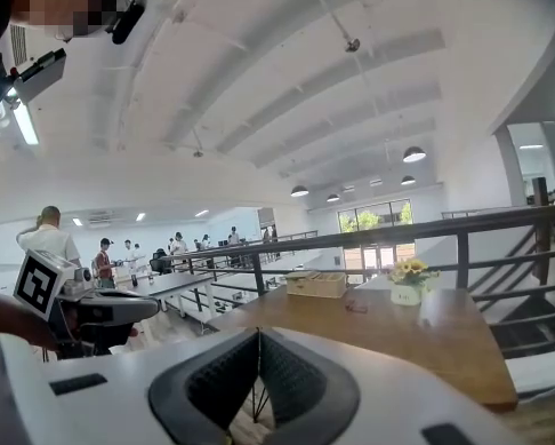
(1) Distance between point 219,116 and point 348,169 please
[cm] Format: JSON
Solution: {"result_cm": 475.0}
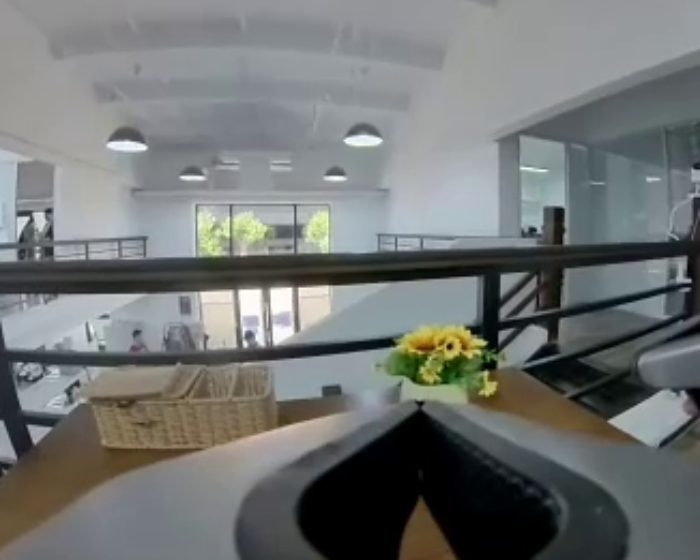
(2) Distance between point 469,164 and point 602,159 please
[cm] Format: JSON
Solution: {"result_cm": 208.9}
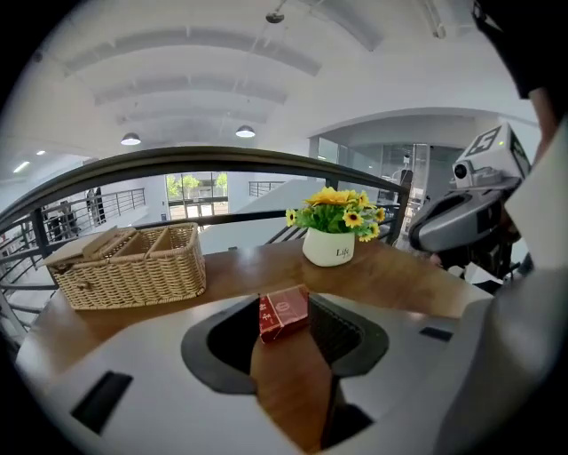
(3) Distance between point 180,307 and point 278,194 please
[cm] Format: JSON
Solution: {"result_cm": 205.1}
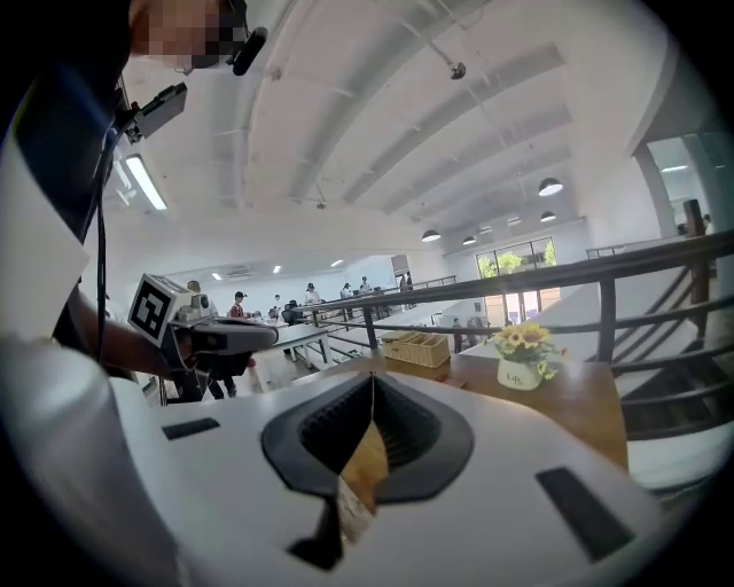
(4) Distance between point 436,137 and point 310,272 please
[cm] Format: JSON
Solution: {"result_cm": 520.1}
